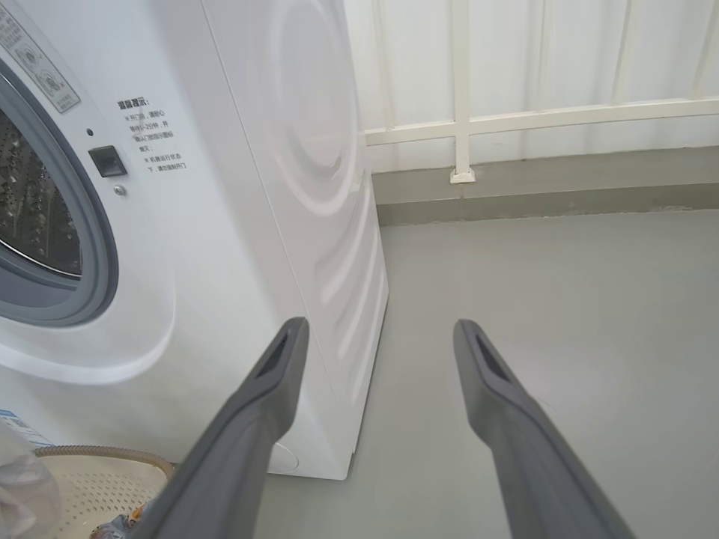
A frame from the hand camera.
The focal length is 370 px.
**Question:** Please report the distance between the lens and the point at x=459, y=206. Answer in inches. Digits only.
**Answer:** 36.0

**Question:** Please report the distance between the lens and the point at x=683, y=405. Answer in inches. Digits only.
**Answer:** 18.0

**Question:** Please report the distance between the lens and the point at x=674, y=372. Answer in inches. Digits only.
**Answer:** 19.7

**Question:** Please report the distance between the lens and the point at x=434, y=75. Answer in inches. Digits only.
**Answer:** 34.1

